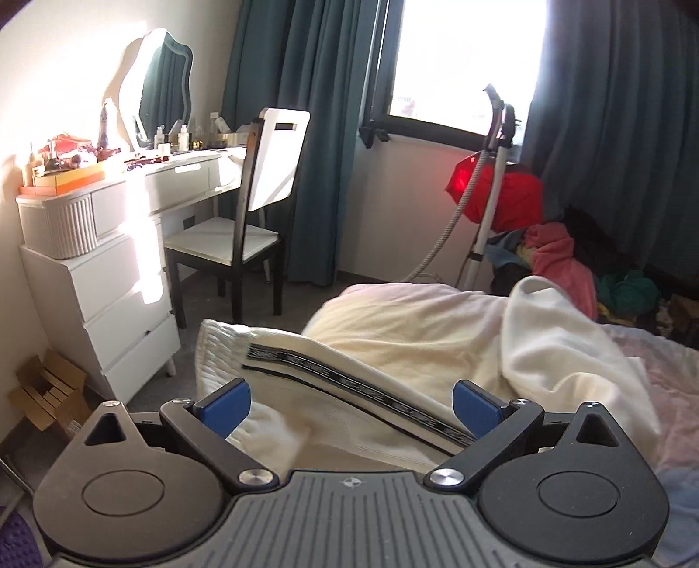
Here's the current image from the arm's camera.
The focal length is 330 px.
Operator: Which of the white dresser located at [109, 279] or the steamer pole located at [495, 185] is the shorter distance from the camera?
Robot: The white dresser.
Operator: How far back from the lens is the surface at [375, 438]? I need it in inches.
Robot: 10.9 inches.
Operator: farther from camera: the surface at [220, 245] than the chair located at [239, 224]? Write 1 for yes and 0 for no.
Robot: 1
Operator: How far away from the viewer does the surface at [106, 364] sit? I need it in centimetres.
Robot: 72.7 centimetres.
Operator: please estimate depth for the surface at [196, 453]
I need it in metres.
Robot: 0.069 metres.
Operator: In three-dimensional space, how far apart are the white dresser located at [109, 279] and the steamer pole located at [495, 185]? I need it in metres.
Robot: 1.187 metres.
